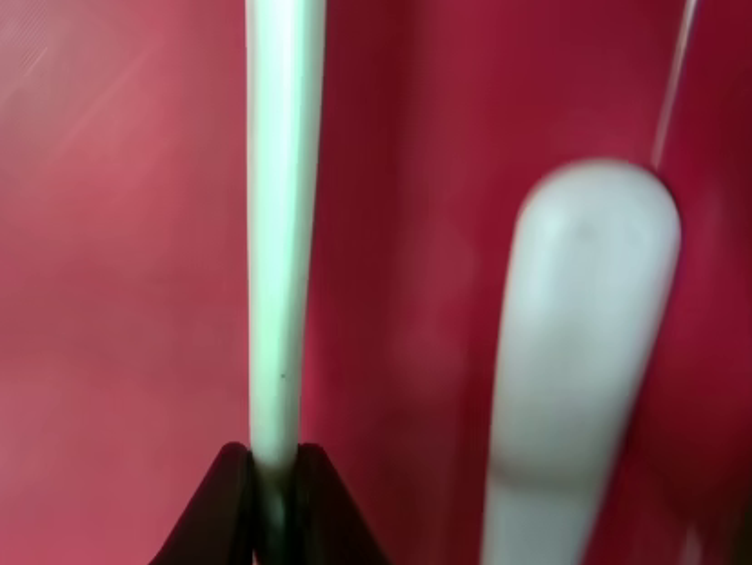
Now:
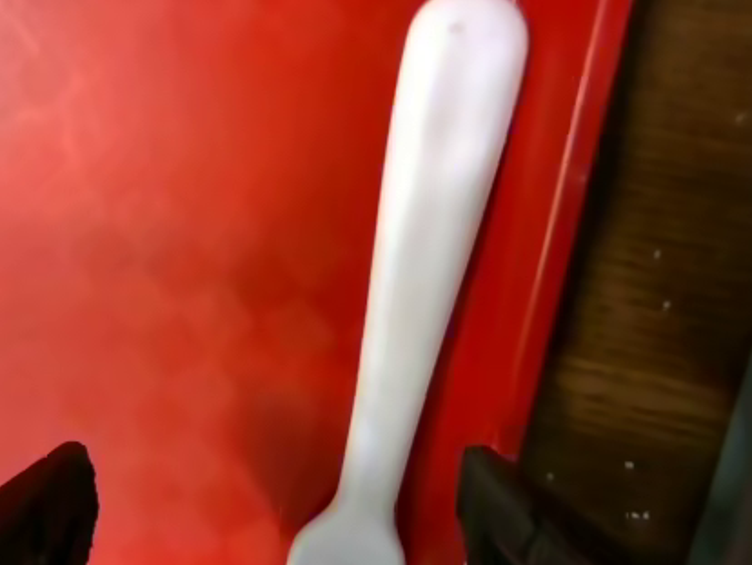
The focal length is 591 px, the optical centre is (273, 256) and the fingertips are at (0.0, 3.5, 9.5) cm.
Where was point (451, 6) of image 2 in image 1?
[578, 199]
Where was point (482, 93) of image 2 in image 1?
[619, 307]
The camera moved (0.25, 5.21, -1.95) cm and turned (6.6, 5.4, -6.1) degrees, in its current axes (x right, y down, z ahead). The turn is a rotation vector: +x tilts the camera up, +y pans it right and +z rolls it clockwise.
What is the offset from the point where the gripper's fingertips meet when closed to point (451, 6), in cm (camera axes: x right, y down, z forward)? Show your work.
Match in image 1: (578, 199)
Lens distortion: small
With the camera's turn undone = (578, 199) rotated by (-6.6, -5.4, 6.1) degrees = (511, 297)
Shift in y = 297 - 6 = 291 px
Pixels from centre = 297 - 256 = 41 px
Depth = (focal length * move down - pixels from centre * move ahead) / shift = (591 * 5.21 - 41 * (-1.95)) / 291 = (3079.11 - (-79.95)) / 291 = 3159.06 / 291 = 10.9 cm
Right of the camera = (x - centre x) * depth / focal length = (451 - 273) * 10.9 / 591 = 3.3 cm
Down from the camera = (y - centre y) * depth / focal length = (6 - 256) * 10.9 / 591 = -4.6 cm
From the fingertips = (right, down, depth) - fingertips = (3.3, -4.6, 10.9) - (0.0, 3.5, 9.5) = (3.3, -8.1, 1.4) cm
Between the fingers? no
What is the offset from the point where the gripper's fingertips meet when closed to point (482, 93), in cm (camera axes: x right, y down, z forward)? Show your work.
Match in image 1: (619, 307)
Lens distortion: small
With the camera's turn undone = (619, 307) rotated by (-6.6, -5.4, 6.1) degrees = (543, 405)
Shift in y = 405 - 93 = 312 px
Pixels from centre = 405 - 256 = 149 px
Depth = (focal length * move down - pixels from centre * move ahead) / shift = (591 * 5.21 - 149 * (-1.95)) / 312 = (3079.11 - (-290.55)) / 312 = 3369.66 / 312 = 10.8 cm
Right of the camera = (x - centre x) * depth / focal length = (482 - 273) * 10.8 / 591 = 3.8 cm
Down from the camera = (y - centre y) * depth / focal length = (93 - 256) * 10.8 / 591 = -3.0 cm
From the fingertips = (right, down, depth) - fingertips = (3.8, -3.0, 10.8) - (0.0, 3.5, 9.5) = (3.8, -6.5, 1.3) cm
Between the fingers? no
